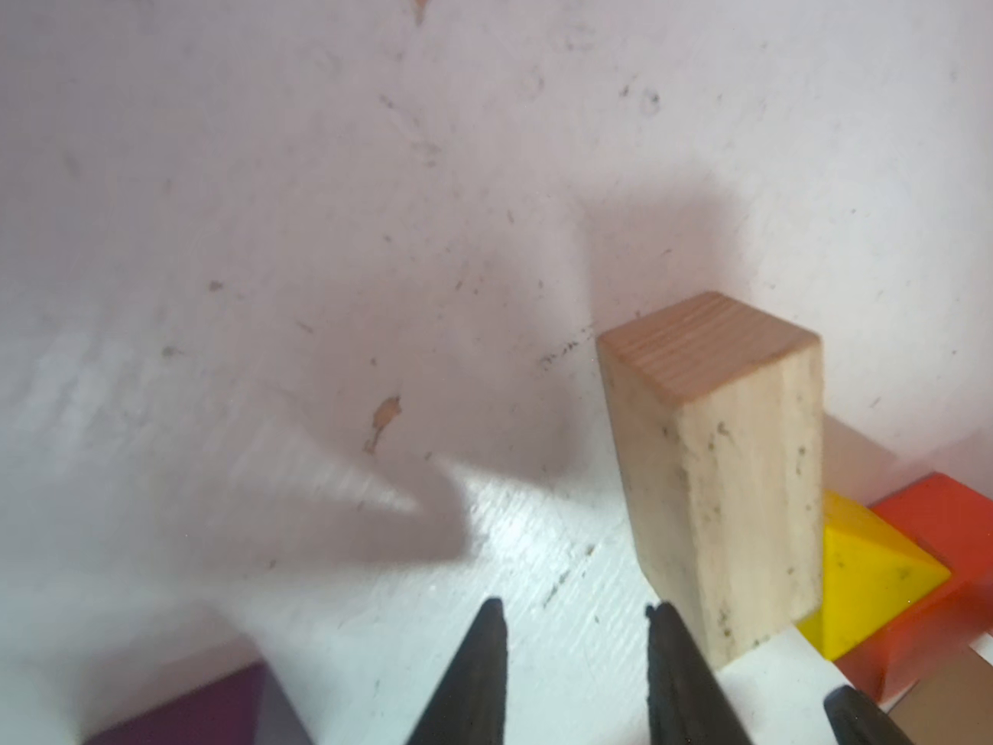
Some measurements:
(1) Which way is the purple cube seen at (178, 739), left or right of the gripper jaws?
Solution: Left
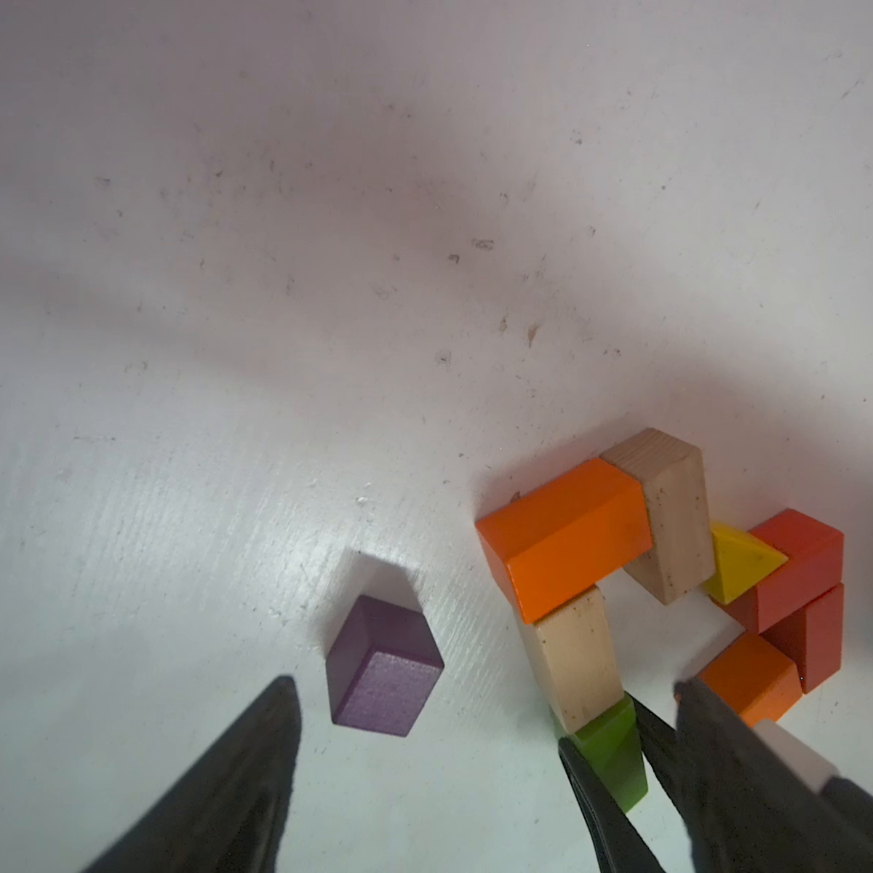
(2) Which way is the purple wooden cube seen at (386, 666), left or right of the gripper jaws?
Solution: Left
